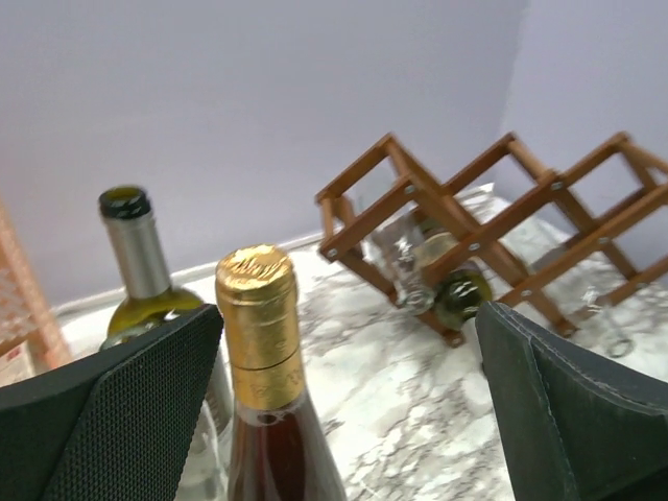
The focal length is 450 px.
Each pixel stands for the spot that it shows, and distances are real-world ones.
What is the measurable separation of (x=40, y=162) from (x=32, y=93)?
7.8 cm

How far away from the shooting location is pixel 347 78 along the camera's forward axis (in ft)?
2.26

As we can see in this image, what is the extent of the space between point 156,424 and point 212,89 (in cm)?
56.8

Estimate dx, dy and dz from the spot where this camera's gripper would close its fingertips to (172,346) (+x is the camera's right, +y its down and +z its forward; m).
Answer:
(-0.045, 0.003, -0.033)

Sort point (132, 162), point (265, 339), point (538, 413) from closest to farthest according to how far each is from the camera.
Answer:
point (538, 413) < point (265, 339) < point (132, 162)

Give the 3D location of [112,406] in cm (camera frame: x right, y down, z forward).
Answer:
(-4.2, 3.0, 8.9)

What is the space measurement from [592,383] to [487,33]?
84.3 cm

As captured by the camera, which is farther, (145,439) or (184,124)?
(184,124)

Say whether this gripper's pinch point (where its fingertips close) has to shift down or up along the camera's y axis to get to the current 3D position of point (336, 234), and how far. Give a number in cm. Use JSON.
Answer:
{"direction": "up", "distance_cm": 3.7}

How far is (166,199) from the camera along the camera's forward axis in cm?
65.0

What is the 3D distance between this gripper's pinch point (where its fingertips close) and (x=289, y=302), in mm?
26

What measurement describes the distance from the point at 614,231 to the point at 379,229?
0.870 ft

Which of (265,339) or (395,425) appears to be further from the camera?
(395,425)

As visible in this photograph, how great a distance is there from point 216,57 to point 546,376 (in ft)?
1.95

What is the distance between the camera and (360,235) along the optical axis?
463mm

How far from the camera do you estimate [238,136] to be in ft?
2.14

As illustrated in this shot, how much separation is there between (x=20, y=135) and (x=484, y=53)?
28.09 inches

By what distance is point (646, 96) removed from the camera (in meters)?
0.66

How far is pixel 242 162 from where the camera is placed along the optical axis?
675 mm

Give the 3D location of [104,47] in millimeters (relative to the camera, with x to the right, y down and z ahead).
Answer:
(-255, -227, 525)

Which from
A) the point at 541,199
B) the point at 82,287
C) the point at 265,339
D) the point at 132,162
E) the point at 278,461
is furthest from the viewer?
the point at 82,287

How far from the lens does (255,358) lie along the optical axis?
0.560 feet

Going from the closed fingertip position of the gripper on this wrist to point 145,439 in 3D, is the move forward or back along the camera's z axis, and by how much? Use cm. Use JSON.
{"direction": "back", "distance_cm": 4.7}

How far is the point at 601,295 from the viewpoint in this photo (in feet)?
1.76

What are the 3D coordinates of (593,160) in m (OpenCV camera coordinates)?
(0.340, -0.118, 0.564)

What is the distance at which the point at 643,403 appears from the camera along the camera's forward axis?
0.208 ft

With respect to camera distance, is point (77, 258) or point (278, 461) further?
point (77, 258)
